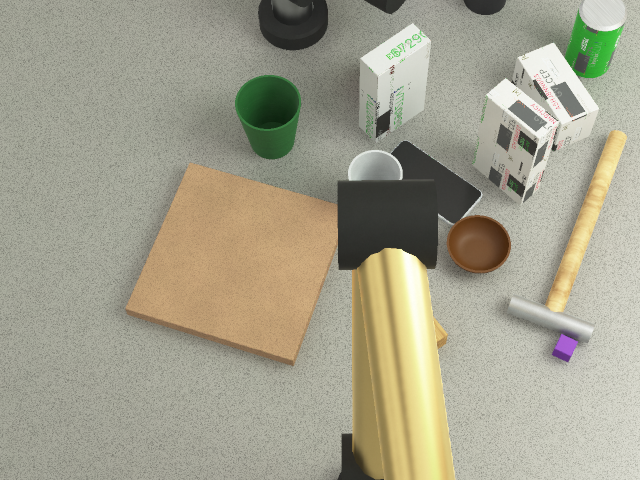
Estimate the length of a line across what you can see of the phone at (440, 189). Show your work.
Actual span ≈ 14.1 cm
Edges: (390, 152), (469, 211)
Span in pixels = √((469 − 390)² + (211 − 152)²) = 99 px
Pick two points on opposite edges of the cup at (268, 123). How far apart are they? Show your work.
Actual span ≈ 11.6 cm
Edges: (268, 75), (268, 158)
Span in pixels = 158 − 75 = 83 px
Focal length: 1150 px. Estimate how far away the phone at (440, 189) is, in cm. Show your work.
Depth = focal length × actual span ÷ span in pixels = 1150 × 14.1 ÷ 99 = 163.8 cm
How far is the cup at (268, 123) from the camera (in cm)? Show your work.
Depth = focal length × actual span ÷ span in pixels = 1150 × 11.6 ÷ 83 = 160.7 cm
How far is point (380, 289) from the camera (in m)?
0.950
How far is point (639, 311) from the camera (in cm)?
150.2
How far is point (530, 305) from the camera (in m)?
1.481
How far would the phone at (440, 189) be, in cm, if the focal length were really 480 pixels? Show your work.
Depth = focal length × actual span ÷ span in pixels = 480 × 14.1 ÷ 99 = 68.4 cm
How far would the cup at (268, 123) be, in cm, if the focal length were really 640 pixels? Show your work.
Depth = focal length × actual span ÷ span in pixels = 640 × 11.6 ÷ 83 = 89.4 cm
